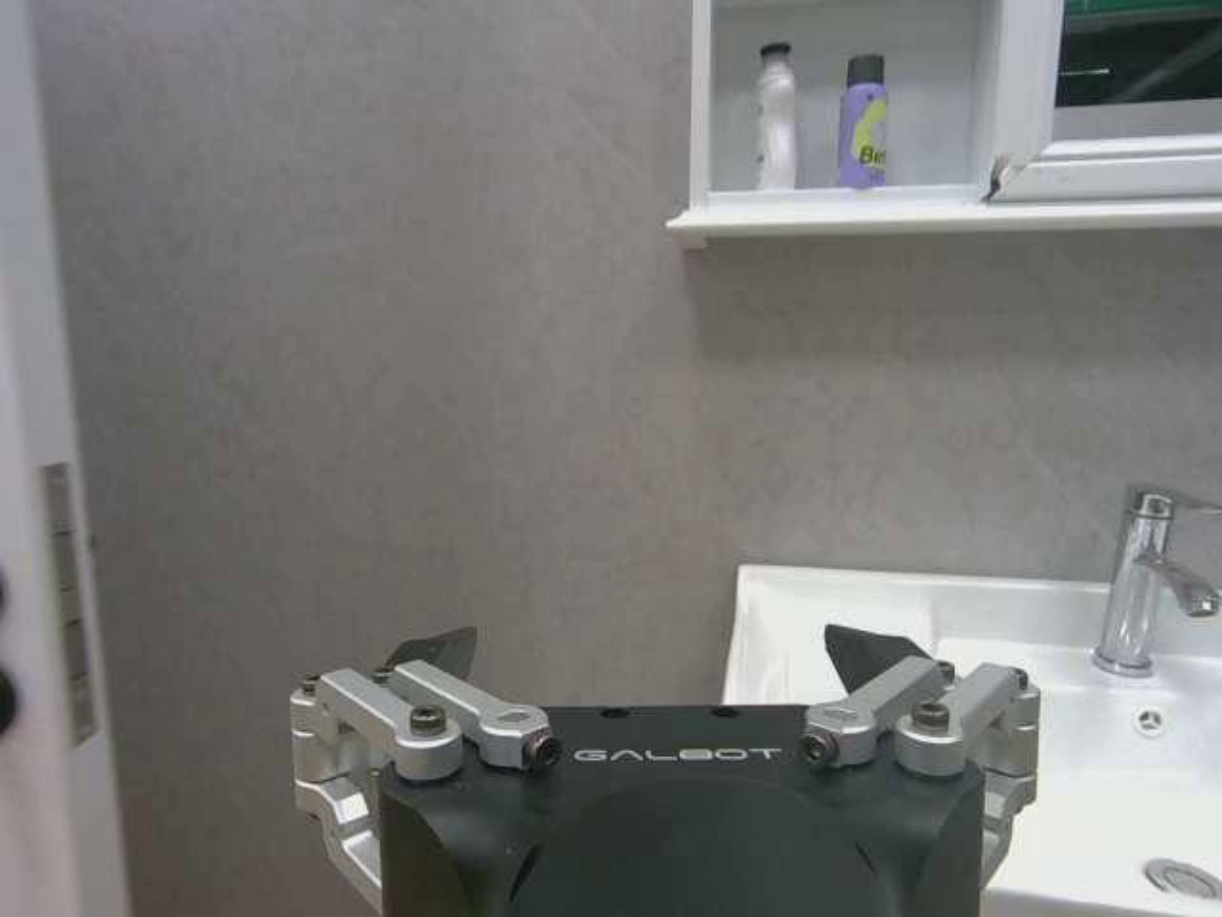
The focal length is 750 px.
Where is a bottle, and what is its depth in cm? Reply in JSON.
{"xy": [863, 106], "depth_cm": 69.2}
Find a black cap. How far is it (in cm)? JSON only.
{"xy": [867, 65], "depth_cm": 69.9}
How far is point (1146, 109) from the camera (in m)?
0.657
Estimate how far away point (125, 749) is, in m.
0.984
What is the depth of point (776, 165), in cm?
73.9
